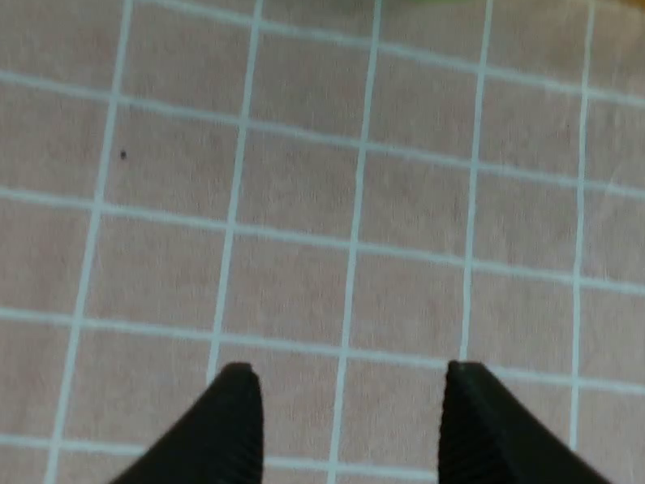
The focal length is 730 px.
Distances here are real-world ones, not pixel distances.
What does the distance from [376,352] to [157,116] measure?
0.391 feet

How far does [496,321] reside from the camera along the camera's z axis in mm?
288

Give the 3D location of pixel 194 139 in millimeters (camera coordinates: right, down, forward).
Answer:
(-48, -38, 273)

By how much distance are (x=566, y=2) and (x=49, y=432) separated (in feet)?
0.878

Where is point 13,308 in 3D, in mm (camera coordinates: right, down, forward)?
(-104, 22, 251)

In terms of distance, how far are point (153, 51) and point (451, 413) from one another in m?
0.209

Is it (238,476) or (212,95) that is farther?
(212,95)

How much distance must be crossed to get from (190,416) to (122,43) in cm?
20.8

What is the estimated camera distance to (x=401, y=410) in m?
0.275

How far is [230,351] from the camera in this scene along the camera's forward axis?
26.4cm

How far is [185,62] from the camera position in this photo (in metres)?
0.276

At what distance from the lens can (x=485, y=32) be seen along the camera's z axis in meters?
0.306

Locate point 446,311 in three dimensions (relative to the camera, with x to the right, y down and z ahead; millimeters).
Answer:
(48, 27, 285)

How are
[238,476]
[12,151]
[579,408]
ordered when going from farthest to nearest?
[579,408] > [12,151] > [238,476]

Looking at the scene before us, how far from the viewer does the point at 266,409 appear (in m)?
0.264

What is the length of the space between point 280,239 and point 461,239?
0.239 ft

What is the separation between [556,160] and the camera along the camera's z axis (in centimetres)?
30.5

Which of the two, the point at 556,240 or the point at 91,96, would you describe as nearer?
the point at 91,96

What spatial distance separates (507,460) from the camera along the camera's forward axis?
0.084 metres

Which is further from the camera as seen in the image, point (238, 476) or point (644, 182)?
point (644, 182)

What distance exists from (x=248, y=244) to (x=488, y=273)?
3.78 inches

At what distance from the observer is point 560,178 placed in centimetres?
30.4

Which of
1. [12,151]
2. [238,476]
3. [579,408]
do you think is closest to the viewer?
[238,476]
